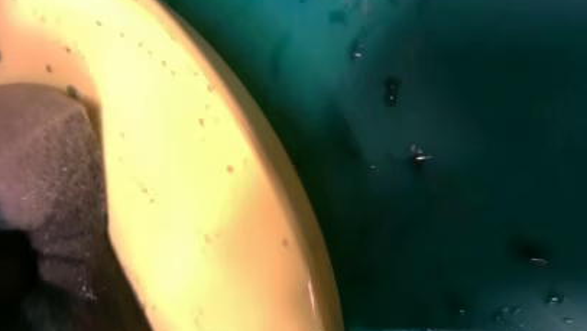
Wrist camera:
<question>Give me the depth of the spot at pixel column 317, row 44.</question>
<answer>Its depth is about 9.4 cm.</answer>
<question>depth of the spot at pixel column 425, row 109</question>
<answer>It's 8.7 cm away.</answer>
<question>How long would a straight line from the spot at pixel column 60, row 168 to the spot at pixel column 344, row 46 be?</question>
<answer>Around 7.7 cm, point to point.</answer>
